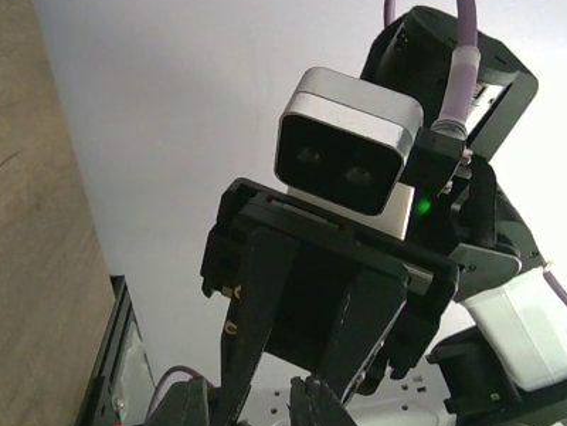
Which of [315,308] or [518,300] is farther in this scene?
[518,300]

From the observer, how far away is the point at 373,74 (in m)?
0.289

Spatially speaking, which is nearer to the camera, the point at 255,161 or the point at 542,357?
the point at 542,357

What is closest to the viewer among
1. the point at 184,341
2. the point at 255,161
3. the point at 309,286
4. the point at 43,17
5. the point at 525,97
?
the point at 309,286

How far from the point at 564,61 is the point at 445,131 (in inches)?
26.22

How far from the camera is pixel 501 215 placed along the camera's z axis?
12.45 inches

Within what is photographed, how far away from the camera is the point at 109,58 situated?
2.210ft

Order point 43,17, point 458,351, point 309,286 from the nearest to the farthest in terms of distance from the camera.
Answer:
point 309,286
point 458,351
point 43,17

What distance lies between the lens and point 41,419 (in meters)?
0.442

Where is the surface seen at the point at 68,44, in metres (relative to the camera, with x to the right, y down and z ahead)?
(-0.262, -0.205, 0.658)

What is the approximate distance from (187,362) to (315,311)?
685 millimetres

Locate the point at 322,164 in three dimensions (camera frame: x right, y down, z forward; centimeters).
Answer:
(1.3, -1.7, 19.0)

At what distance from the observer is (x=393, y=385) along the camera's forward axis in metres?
0.503

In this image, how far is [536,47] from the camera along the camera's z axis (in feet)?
2.435

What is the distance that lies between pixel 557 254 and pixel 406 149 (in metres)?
0.796

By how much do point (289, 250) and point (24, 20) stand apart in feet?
1.633

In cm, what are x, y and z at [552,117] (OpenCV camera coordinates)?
(36.7, -13.1, 78.3)

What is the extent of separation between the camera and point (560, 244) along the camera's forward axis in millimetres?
863

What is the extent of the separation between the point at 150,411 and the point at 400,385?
0.430 metres

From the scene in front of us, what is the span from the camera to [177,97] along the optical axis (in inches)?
27.81

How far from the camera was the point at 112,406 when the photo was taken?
60.9 centimetres

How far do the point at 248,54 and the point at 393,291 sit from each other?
551 millimetres
